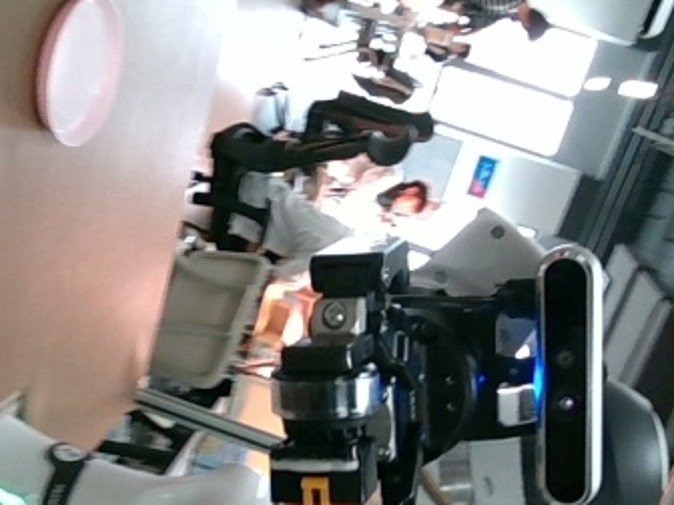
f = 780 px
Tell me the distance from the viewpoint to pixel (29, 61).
Approximately 86.8 cm.
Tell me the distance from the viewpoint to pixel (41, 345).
Approximately 111.3 cm.
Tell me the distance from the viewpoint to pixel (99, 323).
Approximately 133.2 cm.
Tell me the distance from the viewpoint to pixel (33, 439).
Approximately 100.0 cm.
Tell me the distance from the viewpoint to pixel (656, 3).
Approximately 137.4 cm.
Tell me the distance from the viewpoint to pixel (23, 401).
Approximately 110.0 cm.
